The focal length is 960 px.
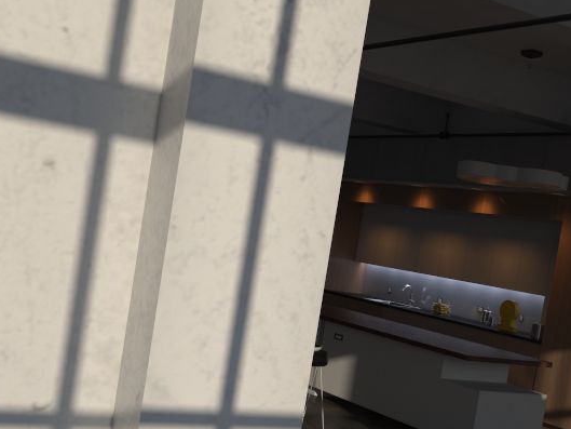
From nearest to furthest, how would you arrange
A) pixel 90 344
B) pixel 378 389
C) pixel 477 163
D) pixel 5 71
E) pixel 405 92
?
pixel 5 71, pixel 90 344, pixel 477 163, pixel 378 389, pixel 405 92

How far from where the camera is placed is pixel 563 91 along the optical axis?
35.2ft

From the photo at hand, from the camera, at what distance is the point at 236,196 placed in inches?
79.1

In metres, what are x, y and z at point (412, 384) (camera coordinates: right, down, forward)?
(1.28, 1.70, 9.59)

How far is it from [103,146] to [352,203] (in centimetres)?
1307

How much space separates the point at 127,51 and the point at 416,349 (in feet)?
26.2

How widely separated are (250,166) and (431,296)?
1208cm

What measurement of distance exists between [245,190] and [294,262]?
0.20 metres

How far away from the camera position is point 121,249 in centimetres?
202

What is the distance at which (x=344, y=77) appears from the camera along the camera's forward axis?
2.14 meters

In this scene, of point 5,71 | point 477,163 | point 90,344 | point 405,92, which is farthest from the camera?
point 405,92

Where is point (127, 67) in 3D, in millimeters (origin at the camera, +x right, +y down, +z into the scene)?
(-330, -306, 2005)

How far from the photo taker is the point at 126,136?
2.01m

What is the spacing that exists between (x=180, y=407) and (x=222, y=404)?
10cm

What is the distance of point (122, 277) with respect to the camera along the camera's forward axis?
79.8 inches

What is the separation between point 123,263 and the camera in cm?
203

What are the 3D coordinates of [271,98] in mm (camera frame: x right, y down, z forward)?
(-31, -243, 2038)

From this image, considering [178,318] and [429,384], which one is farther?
[429,384]

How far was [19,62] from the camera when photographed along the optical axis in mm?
1883

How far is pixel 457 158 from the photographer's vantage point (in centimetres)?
1195

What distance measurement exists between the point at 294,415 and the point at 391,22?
25.2 feet

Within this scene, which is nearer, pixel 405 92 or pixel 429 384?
pixel 429 384

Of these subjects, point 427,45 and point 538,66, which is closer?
point 427,45
